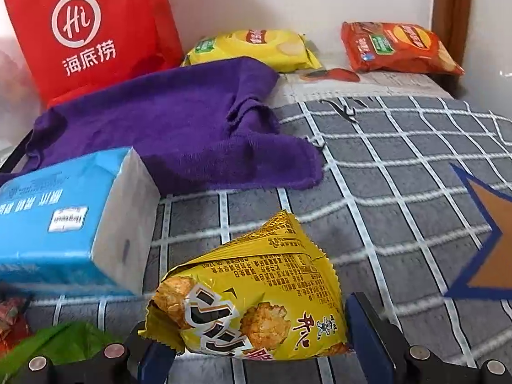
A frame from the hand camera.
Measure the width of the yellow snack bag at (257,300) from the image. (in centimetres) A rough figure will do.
About 4 cm, judging by the image.

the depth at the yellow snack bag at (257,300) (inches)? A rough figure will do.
3 in from the camera.

